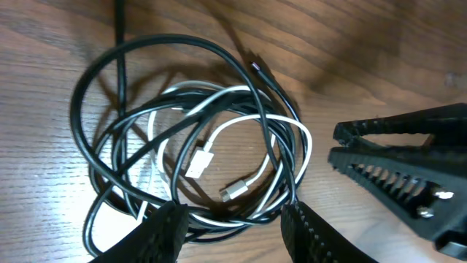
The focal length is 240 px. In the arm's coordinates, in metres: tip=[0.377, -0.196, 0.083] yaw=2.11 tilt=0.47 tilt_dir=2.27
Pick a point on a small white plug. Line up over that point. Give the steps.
Small white plug: pixel (201, 158)
Where the gripper would land: (181, 142)
Error right in the picture ≈ 0.018 m
Error up in the picture ≈ -0.022 m
Picture right, in the arm's axes = (cos(yaw), sin(yaw)) = (cos(2.11), sin(2.11)) = (-0.513, 0.858)
Picture up, in the arm's axes = (-sin(yaw), cos(yaw)) = (-0.858, -0.513)
Move = error right * picture right + error up * picture up = 0.018 * (-0.513, 0.858) + (-0.022) * (-0.858, -0.513) = (0.010, 0.027) m
New position = tip + move = (0.377, -0.196) + (0.010, 0.027) = (0.387, -0.169) m
Length of the move = sqrt(0.010^2 + 0.027^2) = 0.029 m
Lined up to begin with (within 0.02 m)? 0.029 >= 0.02, so no
